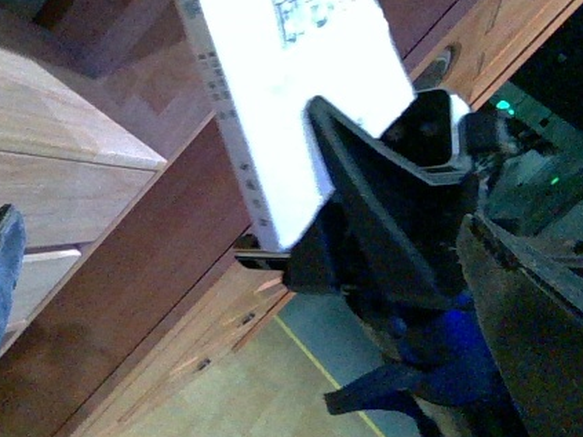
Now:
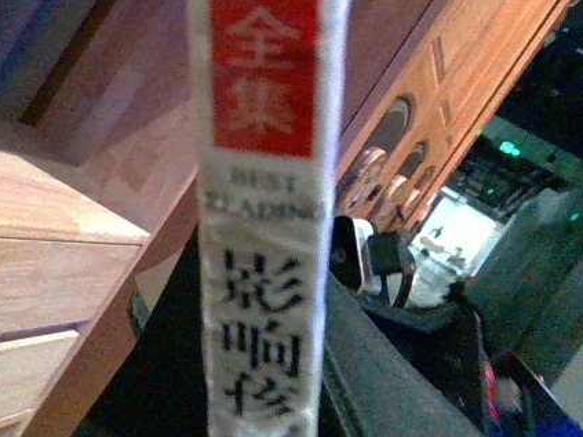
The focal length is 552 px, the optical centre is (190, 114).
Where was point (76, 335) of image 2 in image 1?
[78, 255]
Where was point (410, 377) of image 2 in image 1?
on the gripper
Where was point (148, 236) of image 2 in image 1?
[165, 162]
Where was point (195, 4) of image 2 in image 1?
moved
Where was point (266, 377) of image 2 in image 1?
moved
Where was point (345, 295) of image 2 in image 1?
on the gripper
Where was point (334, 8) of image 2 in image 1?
moved
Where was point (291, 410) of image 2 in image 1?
moved
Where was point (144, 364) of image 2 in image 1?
on the gripper
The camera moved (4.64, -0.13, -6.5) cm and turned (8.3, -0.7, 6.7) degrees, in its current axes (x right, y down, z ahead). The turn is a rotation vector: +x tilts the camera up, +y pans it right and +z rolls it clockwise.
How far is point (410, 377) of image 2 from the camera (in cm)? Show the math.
Match in image 1: it moves with the camera, so can't triangulate
Depth by eye ≈ 6.3 cm
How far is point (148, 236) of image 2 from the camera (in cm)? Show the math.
Match in image 1: (165, 162)
Lens distortion: small
With the camera's turn undone = (165, 162) rotated by (-8.3, 0.7, -6.7) degrees = (182, 246)
Disparity in x = 182 − 148 = 34 px
Pixels from centre = 182 − 190 = -8 px
Depth = (focal length × move right − pixels from centre × move ahead) / disparity = (552 × 4.64 − (-8) × (-6.5)) / 34 = (2561.28 − 52) / 34 = 2509.28 / 34 = 73.8 cm
